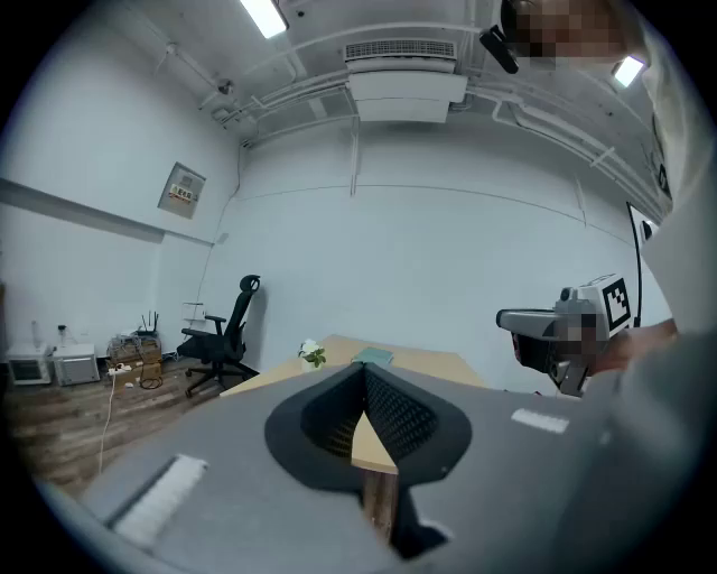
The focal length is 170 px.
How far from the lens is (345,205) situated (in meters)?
1.457

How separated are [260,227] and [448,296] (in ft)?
6.509

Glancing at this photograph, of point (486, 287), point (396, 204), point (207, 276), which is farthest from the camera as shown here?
point (207, 276)

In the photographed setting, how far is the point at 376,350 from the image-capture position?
3.247ft

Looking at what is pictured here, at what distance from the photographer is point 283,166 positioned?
1658 mm

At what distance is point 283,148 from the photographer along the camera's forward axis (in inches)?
66.64

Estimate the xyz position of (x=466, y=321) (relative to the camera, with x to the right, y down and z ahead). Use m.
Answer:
(0.830, 0.290, 1.178)

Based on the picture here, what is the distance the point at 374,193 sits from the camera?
1409mm

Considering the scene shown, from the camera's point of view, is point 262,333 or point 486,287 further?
point 262,333

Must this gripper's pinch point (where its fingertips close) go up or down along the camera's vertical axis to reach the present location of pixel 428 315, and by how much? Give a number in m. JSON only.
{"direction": "down", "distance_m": 0.191}

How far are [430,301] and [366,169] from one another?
1.340 meters

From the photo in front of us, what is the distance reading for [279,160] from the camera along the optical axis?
168.4cm

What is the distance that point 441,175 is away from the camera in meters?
1.292

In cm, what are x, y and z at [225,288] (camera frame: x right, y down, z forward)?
(-162.0, 5.5, 171.9)

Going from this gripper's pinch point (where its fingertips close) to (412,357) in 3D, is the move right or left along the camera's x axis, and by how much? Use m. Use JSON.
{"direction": "right", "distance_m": 0.332}

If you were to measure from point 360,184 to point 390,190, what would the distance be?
0.292m

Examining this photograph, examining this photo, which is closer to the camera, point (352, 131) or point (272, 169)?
point (352, 131)

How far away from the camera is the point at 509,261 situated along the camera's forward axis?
44.39 inches

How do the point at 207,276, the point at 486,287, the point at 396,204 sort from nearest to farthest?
the point at 486,287 < the point at 396,204 < the point at 207,276

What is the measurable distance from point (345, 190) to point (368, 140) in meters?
0.672

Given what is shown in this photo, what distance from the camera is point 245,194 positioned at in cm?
176.7

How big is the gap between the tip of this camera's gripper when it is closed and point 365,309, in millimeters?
1254

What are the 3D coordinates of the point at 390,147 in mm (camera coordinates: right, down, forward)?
(303, -1379, 1415)

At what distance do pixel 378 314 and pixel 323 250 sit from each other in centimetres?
73.4

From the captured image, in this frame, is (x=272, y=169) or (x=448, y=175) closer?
(x=448, y=175)

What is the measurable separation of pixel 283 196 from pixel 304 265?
2.763 ft

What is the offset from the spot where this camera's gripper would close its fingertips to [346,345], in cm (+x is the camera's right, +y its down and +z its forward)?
(-10.1, 36.7, 99.6)
